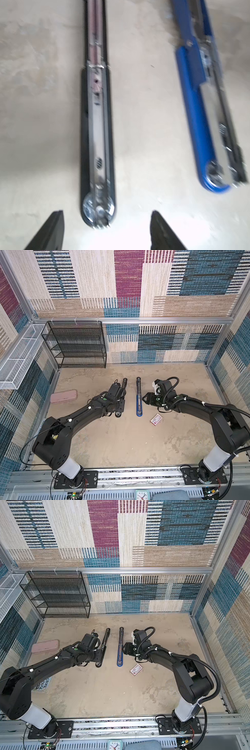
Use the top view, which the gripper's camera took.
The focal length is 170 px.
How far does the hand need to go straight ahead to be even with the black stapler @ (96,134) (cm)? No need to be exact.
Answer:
8 cm
